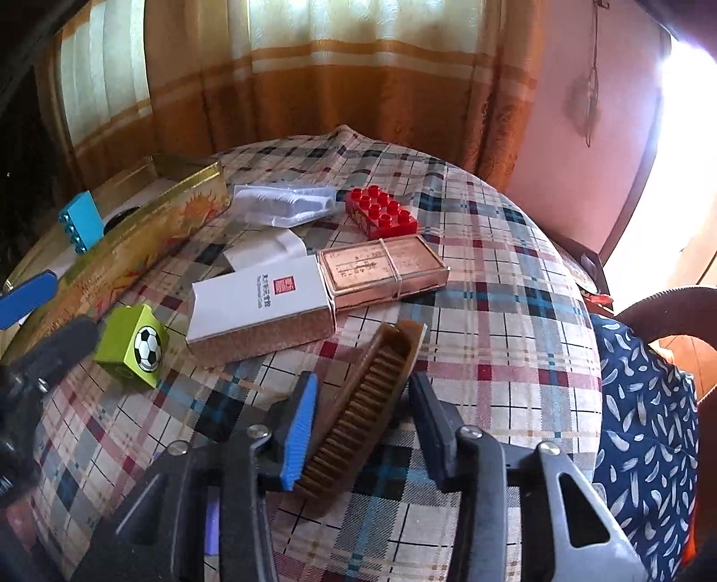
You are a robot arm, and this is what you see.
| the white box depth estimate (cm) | 12.9 |
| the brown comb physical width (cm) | 2.4 |
